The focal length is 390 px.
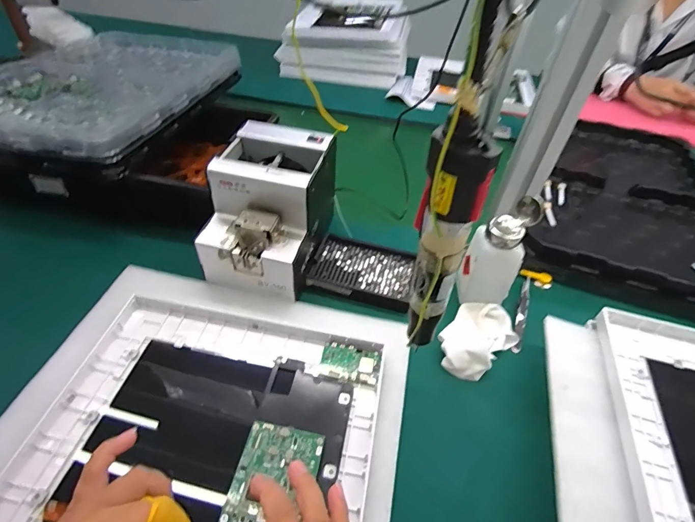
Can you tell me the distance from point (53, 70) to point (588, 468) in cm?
111.1

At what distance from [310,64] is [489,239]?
85.4 cm

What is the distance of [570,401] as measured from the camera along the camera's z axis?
392 millimetres

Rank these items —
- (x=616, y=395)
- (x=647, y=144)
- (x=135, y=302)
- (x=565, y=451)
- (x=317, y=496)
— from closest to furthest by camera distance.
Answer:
(x=317, y=496)
(x=565, y=451)
(x=616, y=395)
(x=135, y=302)
(x=647, y=144)

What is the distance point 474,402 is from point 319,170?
31.9 cm

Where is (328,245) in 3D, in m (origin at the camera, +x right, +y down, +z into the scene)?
(-0.028, -0.022, 0.566)

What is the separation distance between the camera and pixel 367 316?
1.622 ft

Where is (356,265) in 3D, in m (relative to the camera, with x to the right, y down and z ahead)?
(0.012, 0.007, 0.545)

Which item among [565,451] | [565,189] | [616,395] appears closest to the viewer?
[565,451]

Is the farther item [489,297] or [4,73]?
[4,73]

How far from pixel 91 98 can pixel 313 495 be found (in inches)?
30.33

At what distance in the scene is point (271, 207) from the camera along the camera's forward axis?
48.1cm

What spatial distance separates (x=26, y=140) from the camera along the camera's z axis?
0.562 m

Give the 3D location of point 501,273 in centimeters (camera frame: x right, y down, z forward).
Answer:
(18.4, 1.5, 47.4)

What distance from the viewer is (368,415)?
1.301 feet

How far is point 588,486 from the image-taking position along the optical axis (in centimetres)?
33.9

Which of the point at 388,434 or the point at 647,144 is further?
the point at 647,144

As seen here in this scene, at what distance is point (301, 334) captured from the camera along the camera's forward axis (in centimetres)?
45.7

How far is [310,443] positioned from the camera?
1.209 ft

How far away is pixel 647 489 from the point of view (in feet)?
1.097

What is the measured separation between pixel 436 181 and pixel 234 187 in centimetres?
28.8

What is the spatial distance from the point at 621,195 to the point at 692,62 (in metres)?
0.803

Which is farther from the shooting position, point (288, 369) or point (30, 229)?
point (30, 229)
